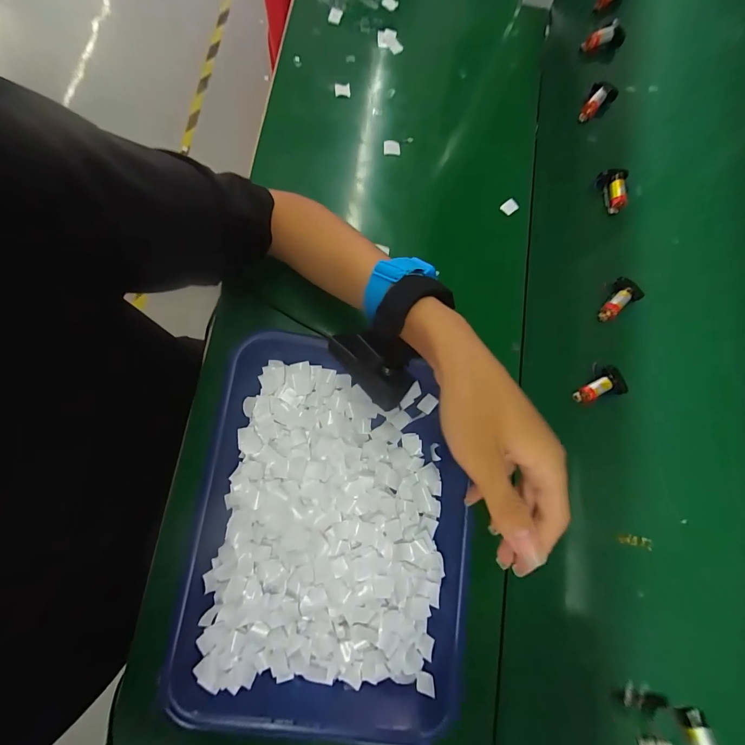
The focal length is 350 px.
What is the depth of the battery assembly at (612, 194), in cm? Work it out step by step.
Edges: (612, 168), (612, 215)
Physical span ≈ 5.7 cm
Span in the image = 215 - 168 = 47 px
Distance = focal length × physical span / span in the image = 350 × 5.7 / 47 = 42.4 cm
